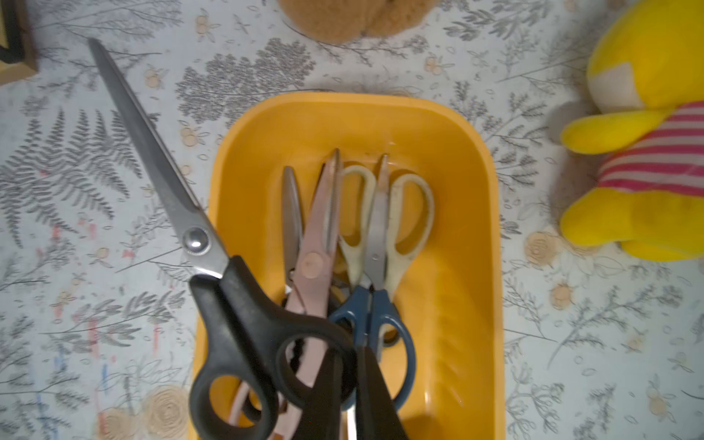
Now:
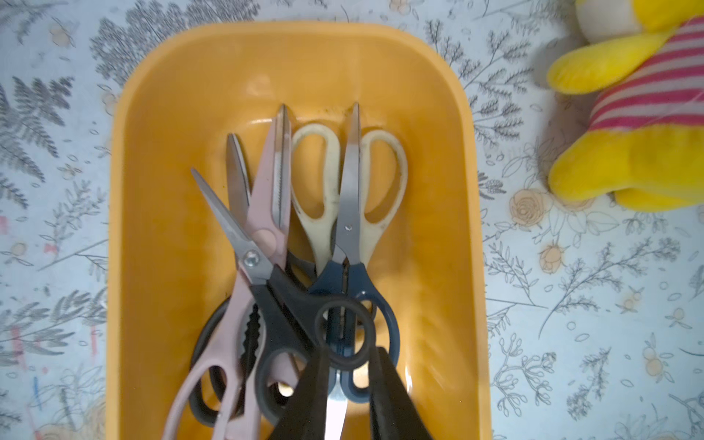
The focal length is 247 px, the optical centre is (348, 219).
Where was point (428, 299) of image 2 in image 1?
[449, 324]
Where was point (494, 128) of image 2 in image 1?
[512, 176]
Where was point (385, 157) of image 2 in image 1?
[415, 197]
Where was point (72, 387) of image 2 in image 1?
[135, 376]
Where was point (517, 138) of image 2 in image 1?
[532, 186]
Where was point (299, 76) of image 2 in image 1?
[351, 129]
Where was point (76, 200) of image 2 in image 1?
[152, 215]
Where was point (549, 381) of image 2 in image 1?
[557, 410]
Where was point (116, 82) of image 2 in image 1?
[193, 119]
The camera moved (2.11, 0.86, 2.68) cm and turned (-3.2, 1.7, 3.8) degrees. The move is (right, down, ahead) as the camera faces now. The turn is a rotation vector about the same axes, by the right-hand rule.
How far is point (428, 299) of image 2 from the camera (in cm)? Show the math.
Same point in image 1: (449, 324)
Lens distortion: small
Without the rotation = (449, 324) rotated by (3.2, -1.7, -3.8) degrees = (445, 301)
Shift in x = 445 − 428 = 17 px
Pixels from centre = 445 − 348 = 97 px
Depth = (focal length × move right − pixels from centre × move ahead) / shift = (247 × 2.11 − 97 × 2.68) / 17 = (521.17 − 259.96) / 17 = 261.21 / 17 = 15.4 cm
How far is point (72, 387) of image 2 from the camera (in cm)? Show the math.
Same point in image 1: (135, 376)
Lens distortion: small, but non-square pixels can throw off triangulation
Estimated depth ≈ 16.2 cm
